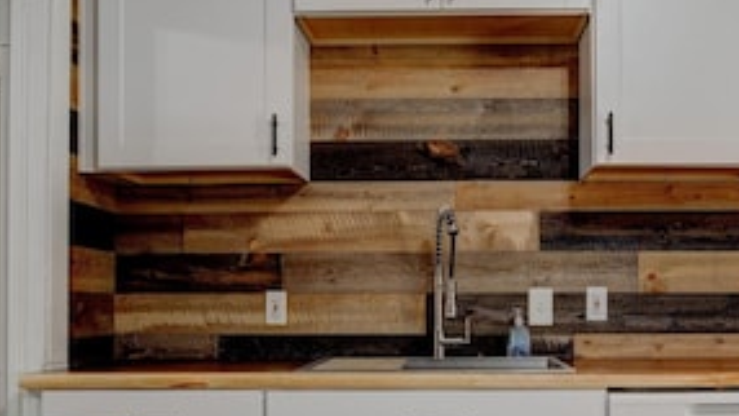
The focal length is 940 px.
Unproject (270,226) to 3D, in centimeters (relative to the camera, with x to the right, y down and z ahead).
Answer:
(-33, 7, 321)

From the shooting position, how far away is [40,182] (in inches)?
109

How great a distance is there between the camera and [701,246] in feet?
10.0

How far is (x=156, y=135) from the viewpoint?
9.53 feet

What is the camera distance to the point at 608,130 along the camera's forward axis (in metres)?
2.77

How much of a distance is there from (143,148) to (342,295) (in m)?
0.79

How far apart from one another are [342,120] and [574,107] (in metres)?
0.77

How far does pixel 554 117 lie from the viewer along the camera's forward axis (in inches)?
123

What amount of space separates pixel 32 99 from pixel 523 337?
1620 millimetres

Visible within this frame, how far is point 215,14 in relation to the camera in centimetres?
290

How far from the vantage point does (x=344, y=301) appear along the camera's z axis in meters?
3.15

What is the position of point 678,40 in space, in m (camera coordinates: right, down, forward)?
(0.91, -0.49, 2.76)

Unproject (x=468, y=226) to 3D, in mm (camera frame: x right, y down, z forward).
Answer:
(334, 62, 3130)

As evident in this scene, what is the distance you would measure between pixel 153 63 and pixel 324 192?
0.68 m

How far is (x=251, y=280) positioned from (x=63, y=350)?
0.65m

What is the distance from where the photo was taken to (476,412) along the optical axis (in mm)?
2428

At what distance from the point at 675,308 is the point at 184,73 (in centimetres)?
173

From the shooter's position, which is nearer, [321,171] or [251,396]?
[251,396]

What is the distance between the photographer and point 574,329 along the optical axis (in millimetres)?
3068

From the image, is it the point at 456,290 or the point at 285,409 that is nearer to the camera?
the point at 285,409
